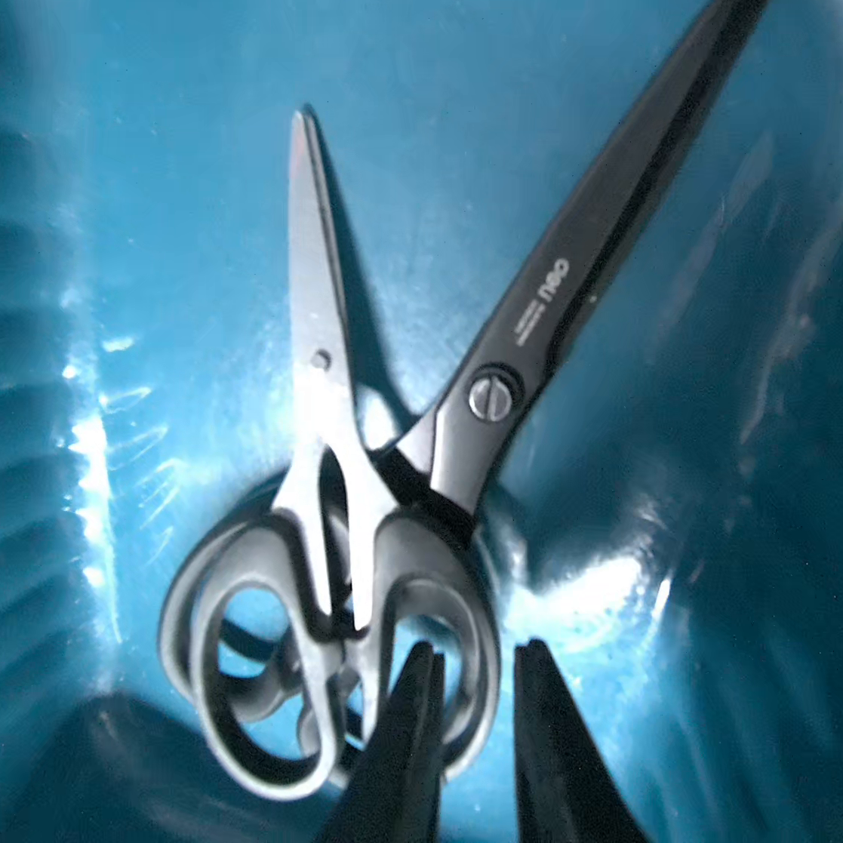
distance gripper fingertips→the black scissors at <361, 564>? Distance is 2.9 cm.
